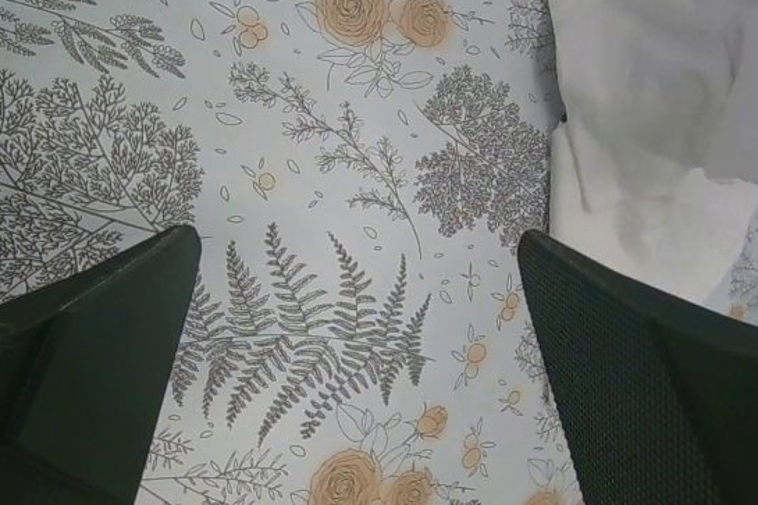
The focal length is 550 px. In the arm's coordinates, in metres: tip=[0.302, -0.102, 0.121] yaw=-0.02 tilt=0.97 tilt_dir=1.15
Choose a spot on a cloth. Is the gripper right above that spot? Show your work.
Cloth: pixel (683, 10)
Spot straight below the gripper: (241, 214)
Error right in the picture ~ 0.212 m
Error up in the picture ~ 0.102 m
Picture right, in the arm's axes = (cos(yaw), sin(yaw)) = (cos(-0.02), sin(-0.02)) = (1.000, -0.020)
Picture up, in the arm's axes = (-sin(yaw), cos(yaw)) = (0.020, 1.000)
Move = error right * picture right + error up * picture up = 0.212 * (1.000, -0.020) + 0.102 * (0.020, 1.000) = (0.214, 0.098) m
Target = tip + move = (0.302, -0.102) + (0.214, 0.098) = (0.516, -0.004) m
Length of the move = sqrt(0.214**2 + 0.098**2) = 0.235 m
Lined up (within 0.02 m)? 0.235 >= 0.02, so no
